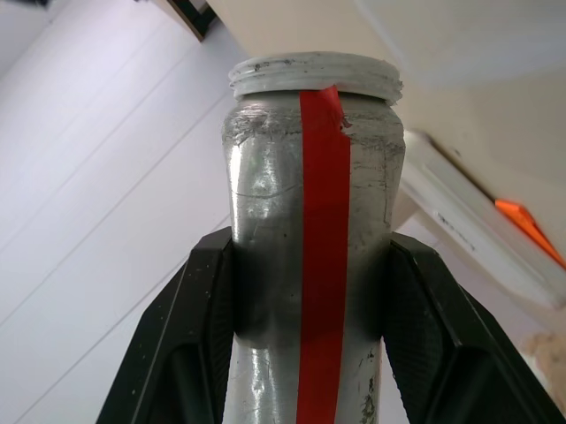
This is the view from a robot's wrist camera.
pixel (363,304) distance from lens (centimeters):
8.0
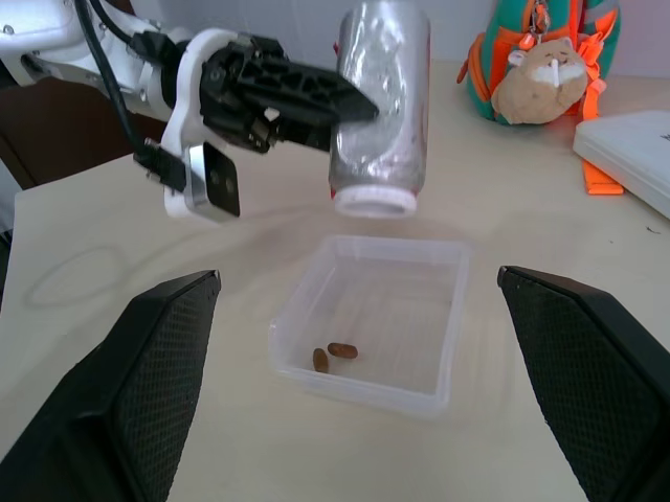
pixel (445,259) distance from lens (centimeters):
29.0
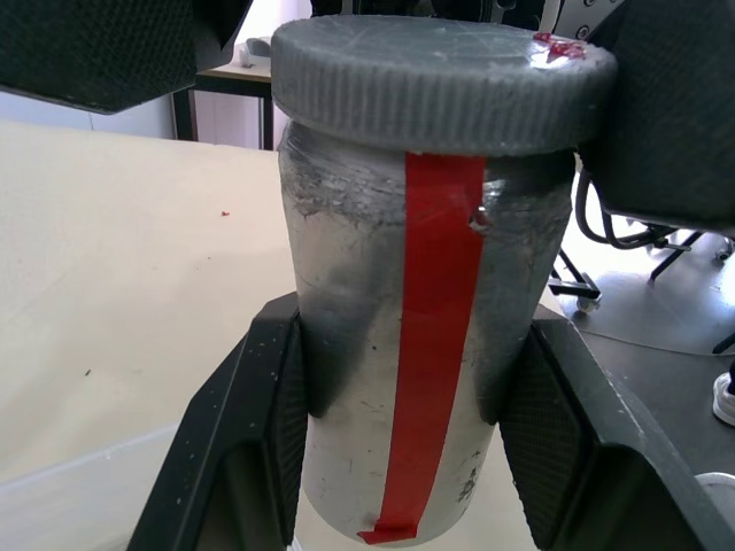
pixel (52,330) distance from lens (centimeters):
30.0
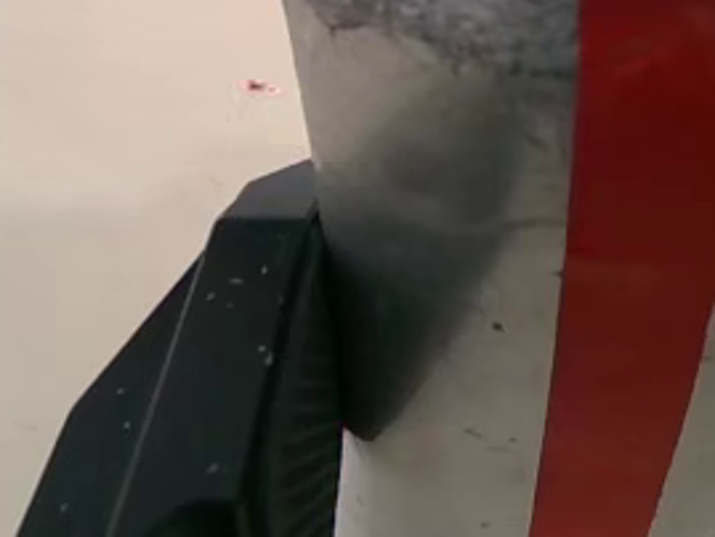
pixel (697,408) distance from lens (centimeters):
7.0
